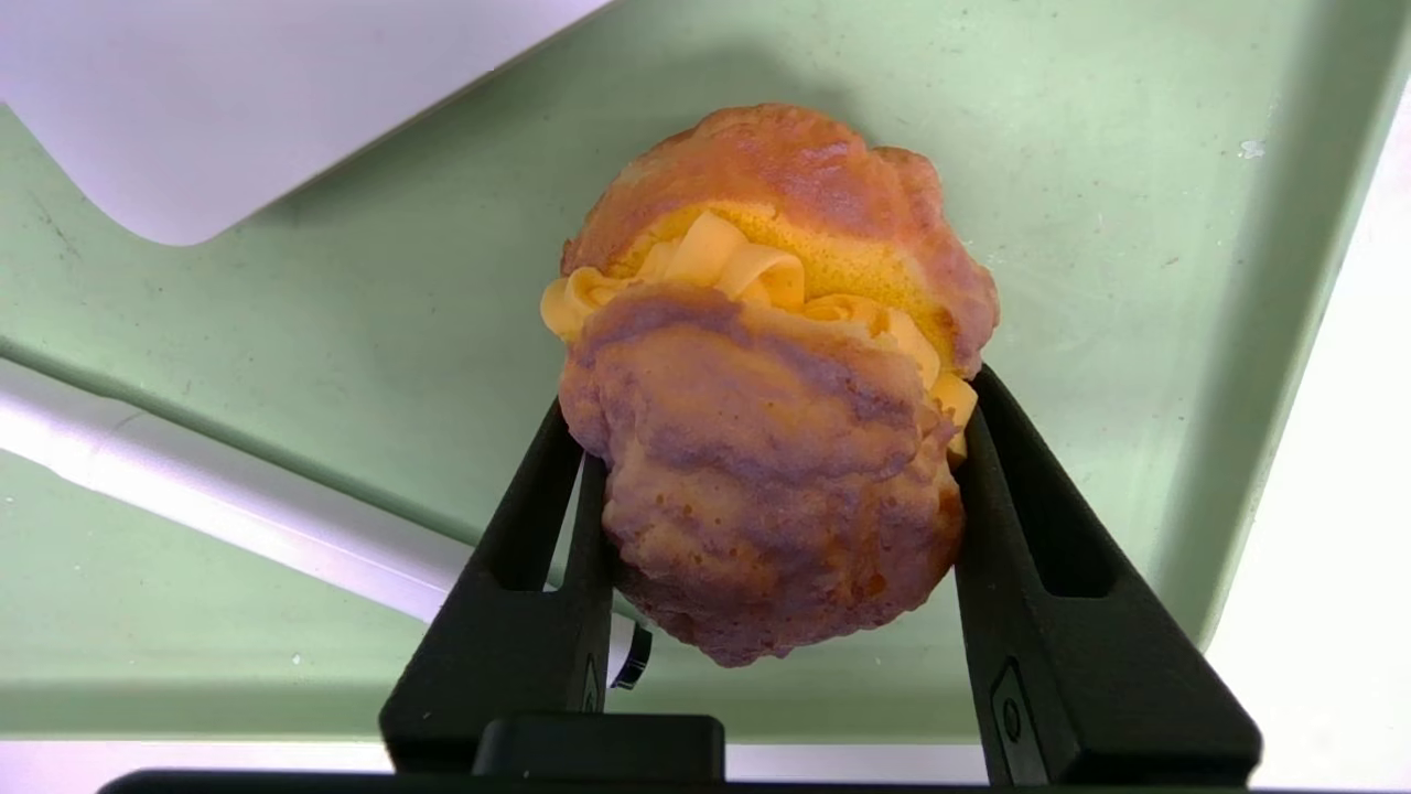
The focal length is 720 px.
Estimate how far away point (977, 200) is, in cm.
12.0
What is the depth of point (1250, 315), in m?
0.125
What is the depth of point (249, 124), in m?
0.094
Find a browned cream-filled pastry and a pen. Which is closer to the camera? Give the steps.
Browned cream-filled pastry: at (762, 441), depth ~ 8.6 cm
Pen: at (219, 484), depth ~ 14.0 cm
Comparison: 8.6 < 14.0
Answer: browned cream-filled pastry
